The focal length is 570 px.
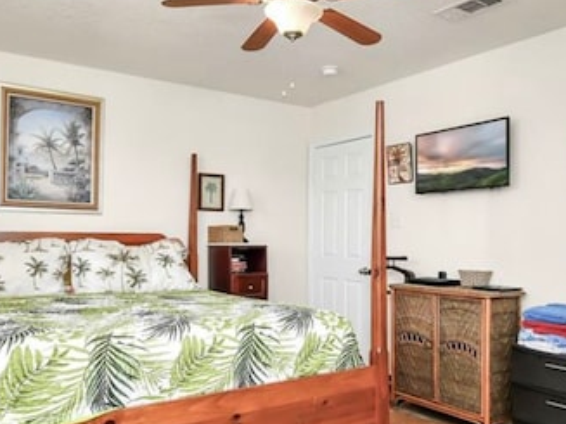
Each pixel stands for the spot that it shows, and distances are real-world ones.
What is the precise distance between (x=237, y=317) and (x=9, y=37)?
2.46 metres

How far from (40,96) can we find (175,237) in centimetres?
144

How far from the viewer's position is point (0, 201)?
3.85 m

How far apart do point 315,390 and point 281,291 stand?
8.47 ft

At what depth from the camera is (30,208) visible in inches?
156

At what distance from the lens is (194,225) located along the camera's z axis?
4.58m

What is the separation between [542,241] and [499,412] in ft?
3.45

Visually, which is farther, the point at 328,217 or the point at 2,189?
the point at 328,217

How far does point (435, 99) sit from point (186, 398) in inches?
115

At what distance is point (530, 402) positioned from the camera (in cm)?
300

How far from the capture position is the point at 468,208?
390 cm

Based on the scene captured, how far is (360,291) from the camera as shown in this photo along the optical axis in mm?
4714

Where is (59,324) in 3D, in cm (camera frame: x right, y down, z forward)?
(-85, 43, 215)

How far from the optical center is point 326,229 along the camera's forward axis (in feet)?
16.7

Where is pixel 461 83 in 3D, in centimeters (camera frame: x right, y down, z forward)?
(124, -89, 396)

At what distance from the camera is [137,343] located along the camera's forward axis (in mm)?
2104

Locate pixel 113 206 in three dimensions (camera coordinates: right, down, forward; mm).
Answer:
(-1290, -36, 4304)

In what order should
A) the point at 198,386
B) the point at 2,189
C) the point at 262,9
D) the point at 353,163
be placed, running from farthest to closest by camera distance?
the point at 353,163
the point at 2,189
the point at 262,9
the point at 198,386

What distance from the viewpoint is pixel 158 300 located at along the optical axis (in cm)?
314

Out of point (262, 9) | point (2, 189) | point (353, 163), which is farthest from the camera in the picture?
point (353, 163)

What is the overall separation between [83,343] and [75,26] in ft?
7.04

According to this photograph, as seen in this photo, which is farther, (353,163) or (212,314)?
(353,163)

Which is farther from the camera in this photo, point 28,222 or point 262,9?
point 28,222
